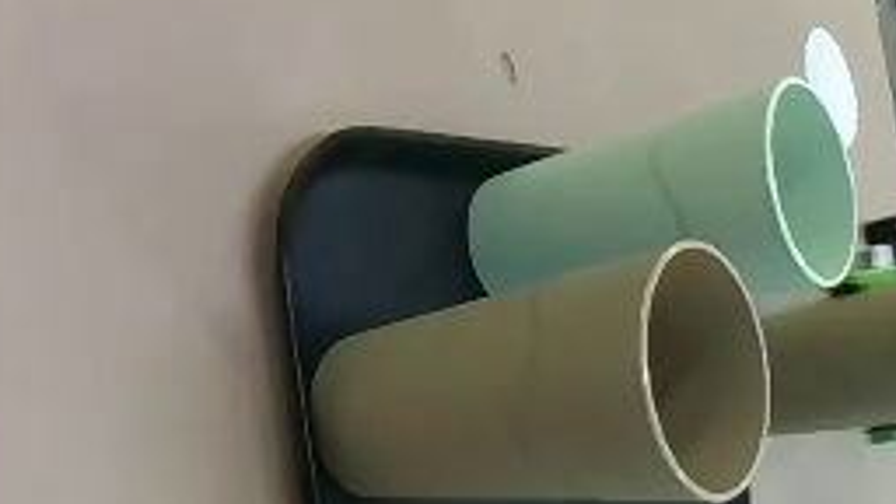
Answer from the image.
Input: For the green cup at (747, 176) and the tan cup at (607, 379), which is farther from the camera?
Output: The green cup.
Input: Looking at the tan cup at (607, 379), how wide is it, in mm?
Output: Around 71mm.
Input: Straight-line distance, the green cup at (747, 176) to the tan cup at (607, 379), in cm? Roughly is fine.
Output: Around 13cm.
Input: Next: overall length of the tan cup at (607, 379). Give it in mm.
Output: Around 165mm.
